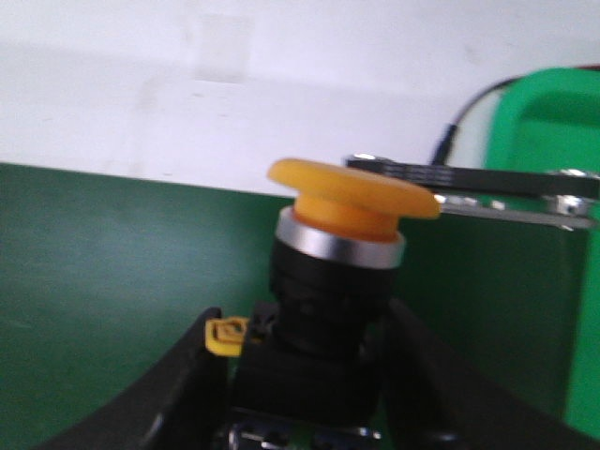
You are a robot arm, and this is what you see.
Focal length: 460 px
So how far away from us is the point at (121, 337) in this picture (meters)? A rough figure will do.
0.20 m
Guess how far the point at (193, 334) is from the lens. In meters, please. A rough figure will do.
0.11 m
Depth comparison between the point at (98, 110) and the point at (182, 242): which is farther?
The point at (98, 110)
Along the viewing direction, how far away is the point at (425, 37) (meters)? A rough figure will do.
0.29 m
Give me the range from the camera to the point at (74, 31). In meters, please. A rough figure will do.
0.28 m
